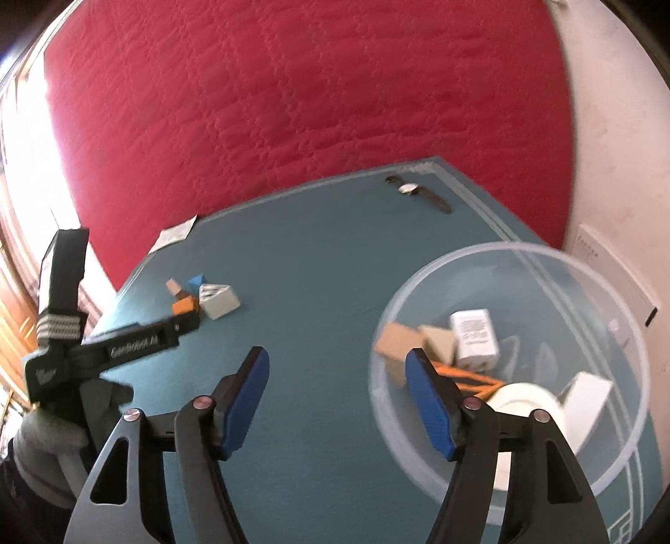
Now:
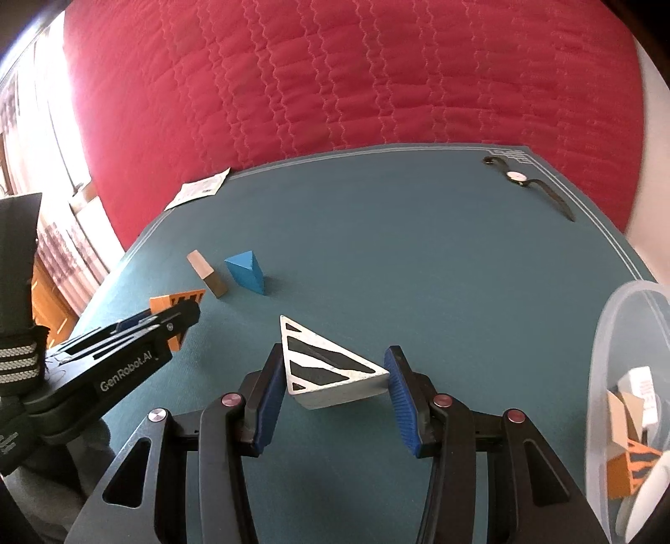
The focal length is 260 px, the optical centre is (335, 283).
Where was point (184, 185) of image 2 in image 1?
[162, 232]
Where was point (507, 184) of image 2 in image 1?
[400, 196]
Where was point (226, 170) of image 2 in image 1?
[194, 217]
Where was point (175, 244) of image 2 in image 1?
[157, 279]
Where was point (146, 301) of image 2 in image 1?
[139, 318]
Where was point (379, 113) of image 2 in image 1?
[303, 156]
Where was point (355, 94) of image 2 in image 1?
[283, 144]
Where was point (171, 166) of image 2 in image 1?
[150, 217]
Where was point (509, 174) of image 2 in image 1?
[402, 187]
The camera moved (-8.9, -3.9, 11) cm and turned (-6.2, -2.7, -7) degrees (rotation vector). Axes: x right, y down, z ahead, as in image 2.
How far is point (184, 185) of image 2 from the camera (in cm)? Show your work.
In image 1: (162, 232)
Lens distortion: too large to triangulate
Estimated depth ≈ 50.9 cm
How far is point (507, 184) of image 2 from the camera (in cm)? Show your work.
In image 1: (400, 196)
Lens distortion: too large to triangulate
Estimated depth ≈ 27.0 cm
